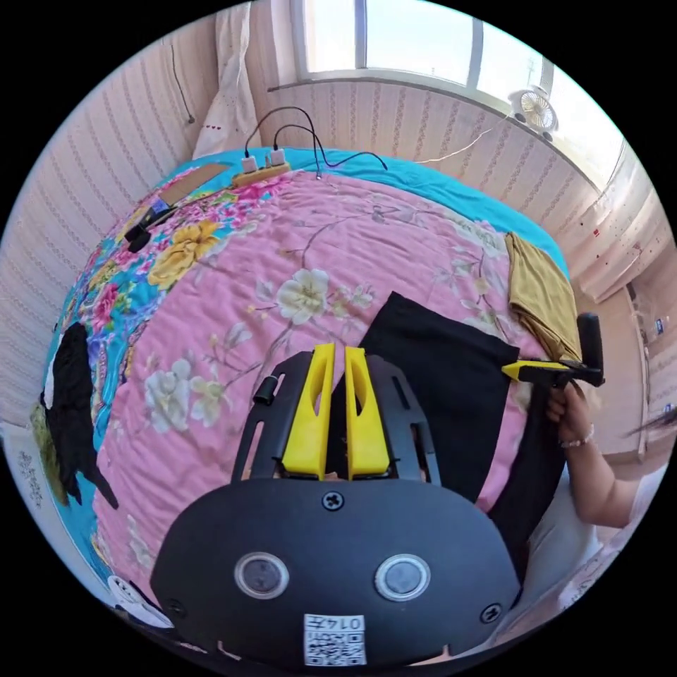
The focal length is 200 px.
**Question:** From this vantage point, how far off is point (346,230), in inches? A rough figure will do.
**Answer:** roughly 14 inches

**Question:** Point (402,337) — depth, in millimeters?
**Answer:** roughly 284 millimeters

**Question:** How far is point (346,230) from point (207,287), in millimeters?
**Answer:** roughly 292 millimeters

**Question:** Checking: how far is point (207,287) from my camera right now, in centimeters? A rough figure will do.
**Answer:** roughly 32 centimeters

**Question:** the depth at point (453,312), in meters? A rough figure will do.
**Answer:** roughly 0.30 meters

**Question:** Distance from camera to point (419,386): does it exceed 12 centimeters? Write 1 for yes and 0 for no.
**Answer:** 1

